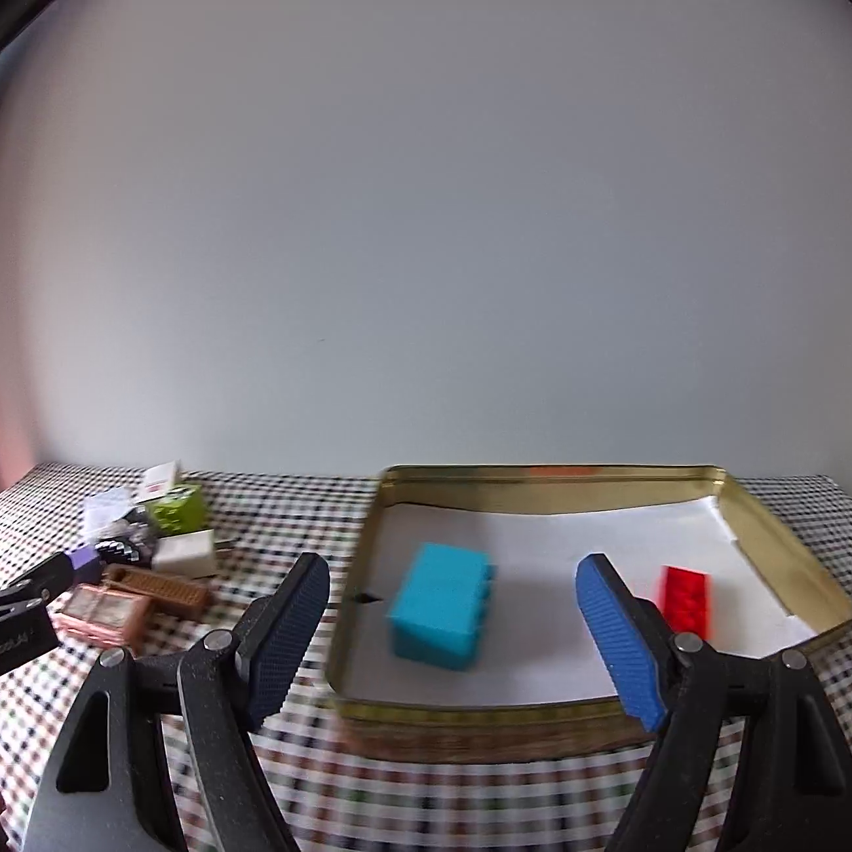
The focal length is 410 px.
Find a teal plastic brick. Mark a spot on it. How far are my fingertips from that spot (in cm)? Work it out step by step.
Where the fingertips would meet: pixel (452, 562), depth ~ 12.9 cm
Teal plastic brick: pixel (439, 605), depth ~ 18.2 cm
Forward = object depth - fingertip depth = 18.2 - 12.9 = 5.3 cm
Right of the fingertips ~ -0.6 cm
Down from the fingertips ~ 3.7 cm
Distance = sqrt(forward**2 + right**2 + down**2) = sqrt(5.3**2 + (-0.6)**2 + 3.7**2) = 6.5 cm
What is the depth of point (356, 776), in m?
0.130
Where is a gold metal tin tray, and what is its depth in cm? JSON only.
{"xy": [776, 529], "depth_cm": 21.0}
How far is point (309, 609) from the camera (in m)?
0.091
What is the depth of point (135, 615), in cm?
17.8
